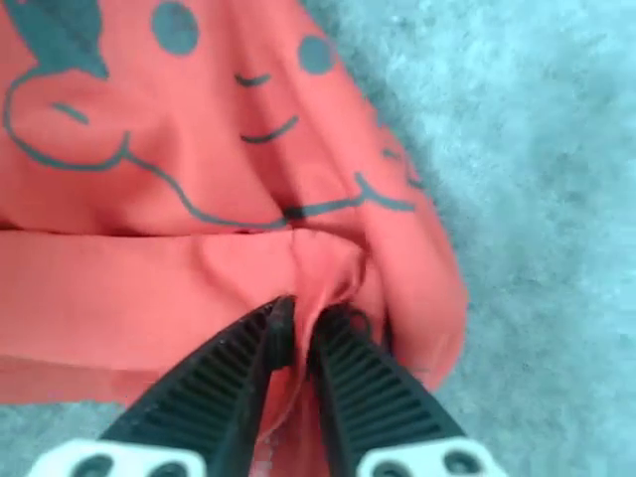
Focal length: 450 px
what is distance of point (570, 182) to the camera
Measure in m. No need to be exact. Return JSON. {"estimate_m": 0.15}
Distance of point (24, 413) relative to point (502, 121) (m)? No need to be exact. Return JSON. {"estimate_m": 0.18}
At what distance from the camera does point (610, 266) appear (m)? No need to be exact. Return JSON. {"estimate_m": 0.16}
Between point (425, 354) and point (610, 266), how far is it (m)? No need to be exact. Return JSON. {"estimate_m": 0.08}
